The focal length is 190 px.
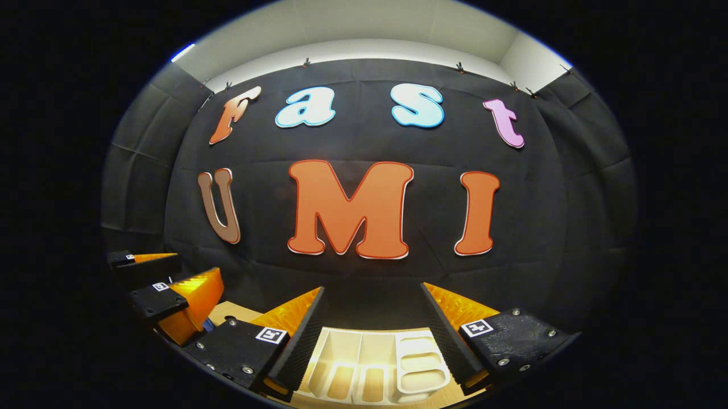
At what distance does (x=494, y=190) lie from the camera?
0.43 m

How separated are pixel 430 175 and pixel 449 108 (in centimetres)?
28.3

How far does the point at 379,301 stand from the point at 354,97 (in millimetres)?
725

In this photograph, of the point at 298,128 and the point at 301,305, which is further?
the point at 298,128

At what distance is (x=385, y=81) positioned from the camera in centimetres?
46.4

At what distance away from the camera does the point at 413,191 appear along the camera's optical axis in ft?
1.46

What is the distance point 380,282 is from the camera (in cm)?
47.7

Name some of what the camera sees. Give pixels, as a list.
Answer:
- white bookshelf (372,363)

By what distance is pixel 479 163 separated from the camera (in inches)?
17.02

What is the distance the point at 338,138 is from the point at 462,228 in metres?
0.44

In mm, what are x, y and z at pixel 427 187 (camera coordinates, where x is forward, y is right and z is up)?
(443, 161, 67)

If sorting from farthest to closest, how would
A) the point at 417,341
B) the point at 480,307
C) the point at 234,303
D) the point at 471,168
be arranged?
1. the point at 234,303
2. the point at 471,168
3. the point at 417,341
4. the point at 480,307

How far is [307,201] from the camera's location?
46.3cm

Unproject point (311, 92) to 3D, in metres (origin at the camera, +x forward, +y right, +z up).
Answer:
(0.482, -0.182, 0.464)

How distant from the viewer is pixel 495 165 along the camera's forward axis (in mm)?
429

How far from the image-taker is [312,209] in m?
0.46

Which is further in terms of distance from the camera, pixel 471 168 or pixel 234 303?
pixel 234 303

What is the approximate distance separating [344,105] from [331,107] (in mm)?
41
